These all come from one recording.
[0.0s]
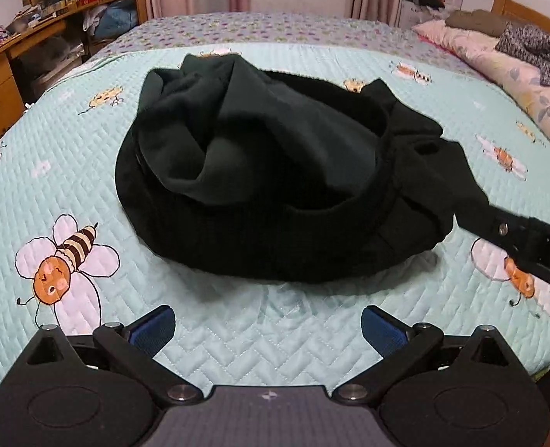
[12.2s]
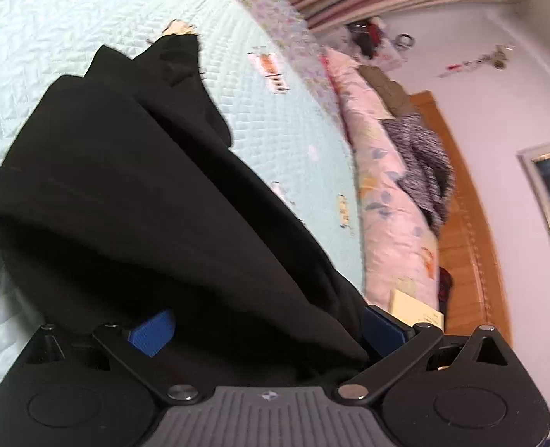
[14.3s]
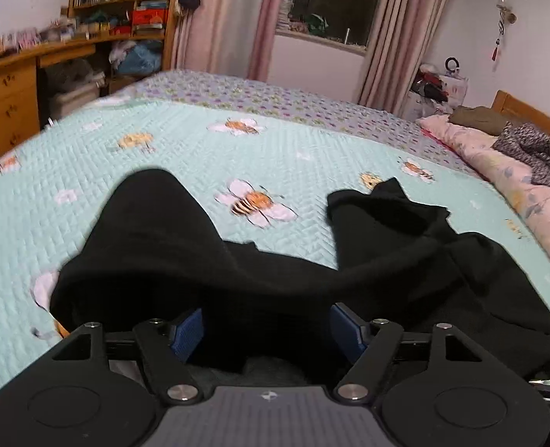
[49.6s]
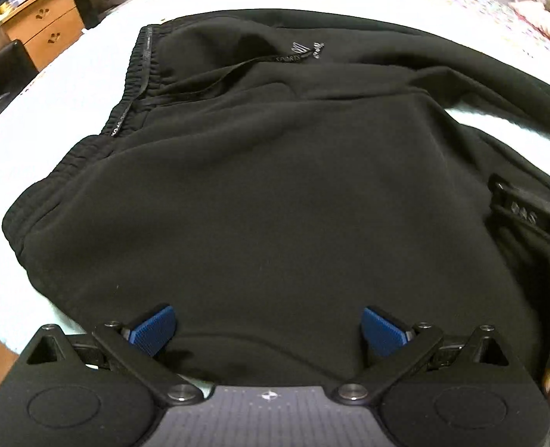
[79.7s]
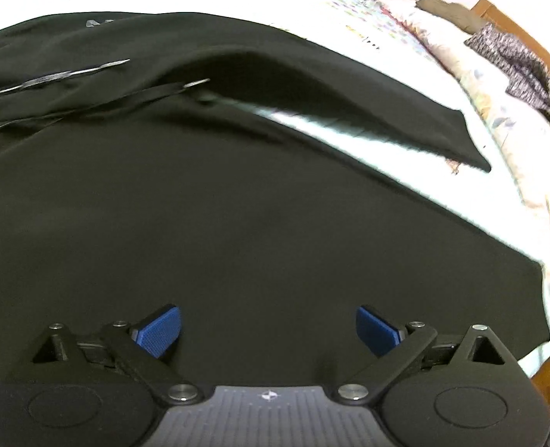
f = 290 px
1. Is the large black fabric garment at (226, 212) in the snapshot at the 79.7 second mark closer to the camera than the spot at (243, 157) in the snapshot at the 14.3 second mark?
yes
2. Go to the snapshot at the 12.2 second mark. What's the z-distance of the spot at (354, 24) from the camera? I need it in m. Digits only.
1.865
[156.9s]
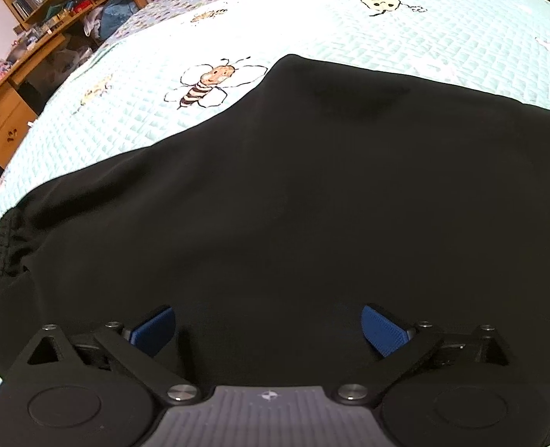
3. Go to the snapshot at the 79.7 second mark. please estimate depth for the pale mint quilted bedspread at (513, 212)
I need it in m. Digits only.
0.503
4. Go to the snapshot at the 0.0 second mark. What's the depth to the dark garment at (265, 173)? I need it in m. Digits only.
0.223
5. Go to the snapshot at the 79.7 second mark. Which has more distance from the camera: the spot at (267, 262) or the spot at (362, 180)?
spot at (362, 180)
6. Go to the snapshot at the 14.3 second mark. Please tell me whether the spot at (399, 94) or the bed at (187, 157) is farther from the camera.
spot at (399, 94)
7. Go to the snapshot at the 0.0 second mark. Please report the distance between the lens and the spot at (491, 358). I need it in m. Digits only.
0.069
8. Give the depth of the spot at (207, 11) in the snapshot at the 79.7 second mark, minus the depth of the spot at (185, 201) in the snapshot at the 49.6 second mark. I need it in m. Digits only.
0.214
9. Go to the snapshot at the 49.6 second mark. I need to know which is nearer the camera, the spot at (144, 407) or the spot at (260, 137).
spot at (144, 407)
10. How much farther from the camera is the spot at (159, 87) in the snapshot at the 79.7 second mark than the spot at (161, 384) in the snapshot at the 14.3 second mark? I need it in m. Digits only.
0.150
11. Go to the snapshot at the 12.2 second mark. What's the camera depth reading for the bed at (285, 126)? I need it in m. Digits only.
0.581
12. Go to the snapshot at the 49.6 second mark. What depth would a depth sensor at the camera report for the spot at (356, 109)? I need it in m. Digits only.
0.212
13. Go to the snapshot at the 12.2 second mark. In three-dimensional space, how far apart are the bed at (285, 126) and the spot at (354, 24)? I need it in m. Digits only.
2.005
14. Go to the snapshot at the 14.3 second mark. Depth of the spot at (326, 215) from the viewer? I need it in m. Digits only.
0.513
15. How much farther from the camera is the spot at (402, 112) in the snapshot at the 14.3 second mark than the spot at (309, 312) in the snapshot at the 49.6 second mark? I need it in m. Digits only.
2.180
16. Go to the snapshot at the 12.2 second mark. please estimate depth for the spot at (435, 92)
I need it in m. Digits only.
1.738
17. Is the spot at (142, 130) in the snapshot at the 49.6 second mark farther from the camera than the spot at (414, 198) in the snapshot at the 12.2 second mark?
no
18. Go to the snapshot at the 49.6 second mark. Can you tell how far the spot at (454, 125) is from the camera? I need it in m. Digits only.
0.206
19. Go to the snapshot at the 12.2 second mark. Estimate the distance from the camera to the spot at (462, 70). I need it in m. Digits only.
1.638
